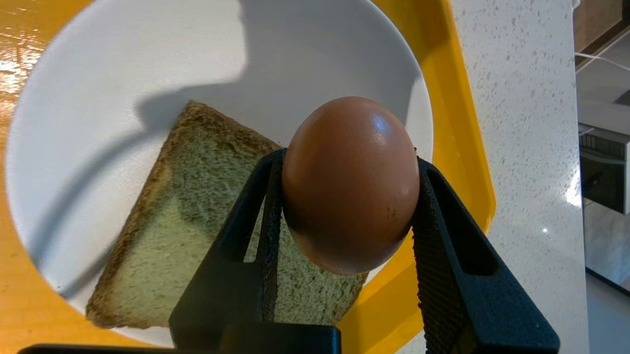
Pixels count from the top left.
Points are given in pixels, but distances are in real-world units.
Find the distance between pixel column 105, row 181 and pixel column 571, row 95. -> Roughly 329 millimeters
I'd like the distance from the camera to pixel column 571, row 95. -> Roughly 275 millimeters
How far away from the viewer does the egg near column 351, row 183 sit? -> Roughly 90 millimeters
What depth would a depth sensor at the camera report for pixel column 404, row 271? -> Roughly 273 millimeters
